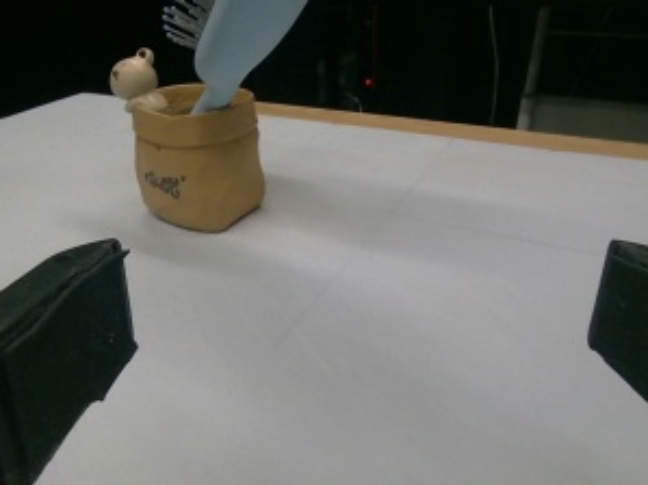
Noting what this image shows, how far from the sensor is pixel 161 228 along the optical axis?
308mm

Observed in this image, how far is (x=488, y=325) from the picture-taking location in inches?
8.40

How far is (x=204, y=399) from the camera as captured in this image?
18.7cm

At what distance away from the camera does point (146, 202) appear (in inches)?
12.35

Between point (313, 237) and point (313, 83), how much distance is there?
1.480 meters

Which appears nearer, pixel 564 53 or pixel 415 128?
pixel 415 128

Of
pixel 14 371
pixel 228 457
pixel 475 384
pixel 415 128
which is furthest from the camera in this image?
pixel 415 128

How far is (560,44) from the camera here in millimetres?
1465

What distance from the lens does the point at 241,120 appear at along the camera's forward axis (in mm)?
277

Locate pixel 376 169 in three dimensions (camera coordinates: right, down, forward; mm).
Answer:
(41, -57, 368)

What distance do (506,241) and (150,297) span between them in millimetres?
199

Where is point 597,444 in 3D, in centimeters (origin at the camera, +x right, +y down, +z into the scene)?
(9.3, 6.9, 16.0)

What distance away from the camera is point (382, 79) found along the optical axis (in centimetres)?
200.9

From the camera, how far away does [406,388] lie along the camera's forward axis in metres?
0.186

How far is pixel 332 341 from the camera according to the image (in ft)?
0.693

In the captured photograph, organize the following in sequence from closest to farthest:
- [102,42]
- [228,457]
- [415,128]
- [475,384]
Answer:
[228,457] < [475,384] < [415,128] < [102,42]

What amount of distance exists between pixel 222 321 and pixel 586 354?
16.1cm

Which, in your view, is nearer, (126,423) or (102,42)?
(126,423)

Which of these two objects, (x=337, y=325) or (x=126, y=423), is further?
(x=337, y=325)

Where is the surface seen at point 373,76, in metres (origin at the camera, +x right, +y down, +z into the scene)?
(0.218, -0.725, 2.060)

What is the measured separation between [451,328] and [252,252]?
4.82 inches

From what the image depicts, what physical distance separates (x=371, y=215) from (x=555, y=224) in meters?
0.111

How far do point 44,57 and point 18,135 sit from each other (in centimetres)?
94.5
